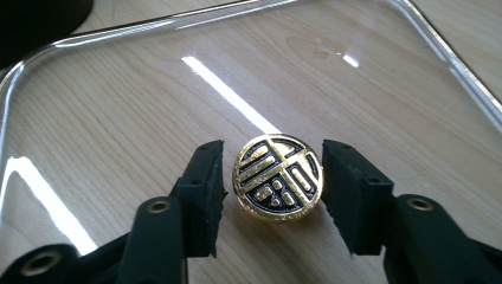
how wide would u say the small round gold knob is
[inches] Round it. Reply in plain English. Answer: About 1 inch, judging by the image.
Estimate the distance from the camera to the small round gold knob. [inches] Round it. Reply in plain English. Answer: It's roughly 3 inches from the lens.
